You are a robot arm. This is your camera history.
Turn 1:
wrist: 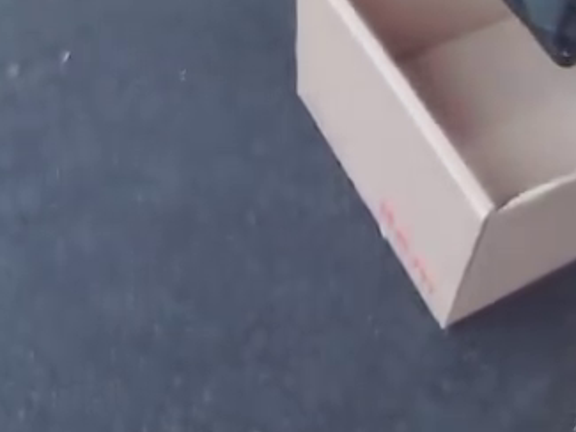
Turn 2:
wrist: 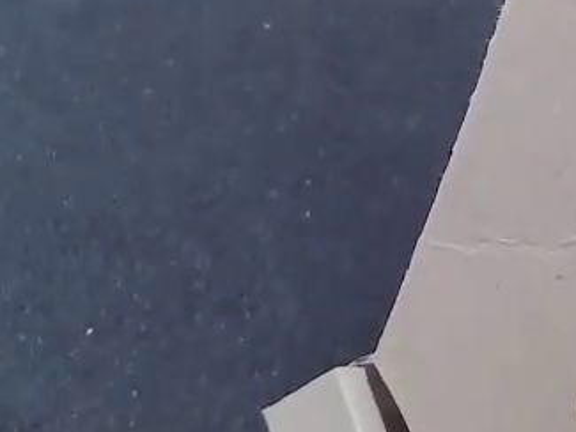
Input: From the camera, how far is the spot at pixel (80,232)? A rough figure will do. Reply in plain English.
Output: It's roughly 0.28 metres from the lens.
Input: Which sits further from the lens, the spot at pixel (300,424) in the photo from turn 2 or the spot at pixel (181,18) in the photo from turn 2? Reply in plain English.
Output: The spot at pixel (181,18) in the photo from turn 2.
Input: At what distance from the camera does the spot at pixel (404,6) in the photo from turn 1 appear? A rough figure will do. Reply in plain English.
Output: It's roughly 0.40 metres from the lens.
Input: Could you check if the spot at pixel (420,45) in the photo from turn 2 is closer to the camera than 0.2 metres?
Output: nope
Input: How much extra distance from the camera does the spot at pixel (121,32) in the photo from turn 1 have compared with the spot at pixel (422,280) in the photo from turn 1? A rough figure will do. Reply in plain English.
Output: Around 0.07 metres, I think.
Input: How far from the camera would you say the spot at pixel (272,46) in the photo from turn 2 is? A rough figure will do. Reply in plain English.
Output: Roughly 0.32 metres from the viewpoint.
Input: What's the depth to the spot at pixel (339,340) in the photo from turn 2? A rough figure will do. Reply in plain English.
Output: That's 0.29 metres.
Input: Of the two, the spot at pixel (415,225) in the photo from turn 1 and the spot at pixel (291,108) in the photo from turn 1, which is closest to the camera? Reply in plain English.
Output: The closer one is the spot at pixel (415,225) in the photo from turn 1.
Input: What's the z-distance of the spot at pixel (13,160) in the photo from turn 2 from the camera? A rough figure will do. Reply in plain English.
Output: Its depth is about 0.29 metres.
